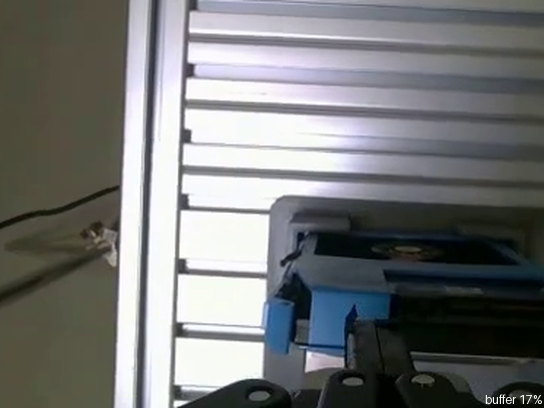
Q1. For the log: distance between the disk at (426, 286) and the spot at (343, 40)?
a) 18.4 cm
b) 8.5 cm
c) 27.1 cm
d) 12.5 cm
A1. a

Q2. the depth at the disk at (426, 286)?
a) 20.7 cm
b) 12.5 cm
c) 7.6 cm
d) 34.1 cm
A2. a

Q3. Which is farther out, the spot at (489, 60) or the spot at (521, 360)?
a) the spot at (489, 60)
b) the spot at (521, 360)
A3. a

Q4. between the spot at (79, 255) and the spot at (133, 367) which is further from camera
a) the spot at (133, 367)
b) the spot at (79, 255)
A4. b

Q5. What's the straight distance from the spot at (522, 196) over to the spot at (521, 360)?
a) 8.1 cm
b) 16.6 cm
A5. b

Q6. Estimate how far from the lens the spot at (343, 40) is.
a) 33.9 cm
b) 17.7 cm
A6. a

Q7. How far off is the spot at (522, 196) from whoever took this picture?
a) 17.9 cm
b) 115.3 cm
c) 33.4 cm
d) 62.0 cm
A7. c

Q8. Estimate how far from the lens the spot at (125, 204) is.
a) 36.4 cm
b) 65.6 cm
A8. a

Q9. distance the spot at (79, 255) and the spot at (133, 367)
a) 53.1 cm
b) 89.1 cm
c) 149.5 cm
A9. b

